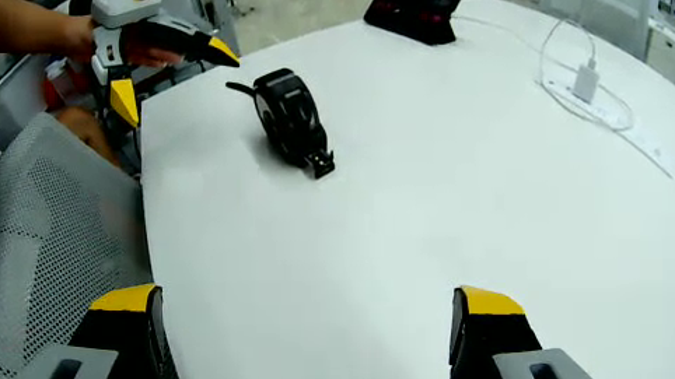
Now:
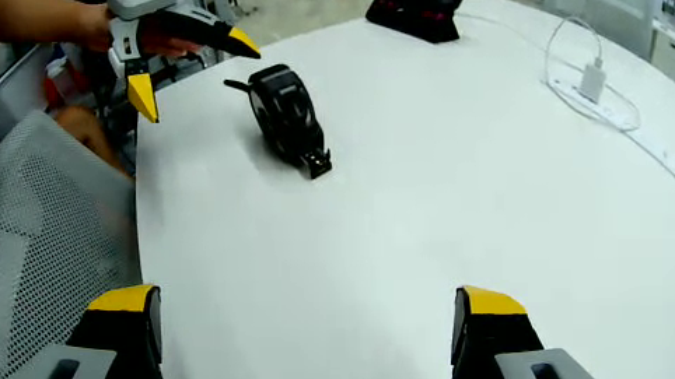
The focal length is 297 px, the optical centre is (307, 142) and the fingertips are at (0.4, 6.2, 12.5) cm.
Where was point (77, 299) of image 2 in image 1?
[88, 300]
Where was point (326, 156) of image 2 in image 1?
[329, 157]
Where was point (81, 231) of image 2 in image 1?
[88, 232]
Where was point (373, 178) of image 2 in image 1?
[373, 178]
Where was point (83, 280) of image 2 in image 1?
[92, 281]
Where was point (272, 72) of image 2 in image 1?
[277, 76]
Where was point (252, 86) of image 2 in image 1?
[257, 89]
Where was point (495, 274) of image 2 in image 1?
[493, 274]
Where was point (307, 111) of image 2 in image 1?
[311, 114]
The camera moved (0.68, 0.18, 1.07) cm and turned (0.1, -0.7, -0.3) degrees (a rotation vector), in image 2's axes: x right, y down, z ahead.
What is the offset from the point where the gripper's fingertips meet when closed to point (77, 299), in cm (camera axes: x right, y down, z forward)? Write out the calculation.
Match in image 1: (88, 300)
Lens distortion: too large to triangulate
Depth ≈ 16.6 cm
Right of the camera ≈ -19.3 cm
Down from the camera ≈ 13.2 cm
Offset = (right, down, depth) − fingertips = (-19.3, 13.2, 16.6) − (0.4, 6.2, 12.5) = (-19.7, 7.0, 4.1) cm
If I closed now, would that point be between the fingertips? no
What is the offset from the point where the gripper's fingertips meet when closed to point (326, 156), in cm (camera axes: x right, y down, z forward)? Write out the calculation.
Match in image 1: (329, 157)
Lens distortion: small
Without the rotation = (329, 157) rotated by (-0.1, 0.7, 0.3) degrees = (333, 158)
Shift in x = 333 − 326 = 7 px, too small to triangulate
Depth ≈ 27.7 cm
Right of the camera = (x − centre x) × depth ÷ focal length = (326 − 307) × 27.7 ÷ 297 = 1.8 cm
Down from the camera = (y − centre y) × depth ÷ focal length = (156 − 142) × 27.7 ÷ 297 = 1.3 cm
Offset = (right, down, depth) − fingertips = (1.8, 1.3, 27.7) − (0.4, 6.2, 12.5) = (1.4, -4.9, 15.2) cm
If I closed now, would that point be between the fingertips? no
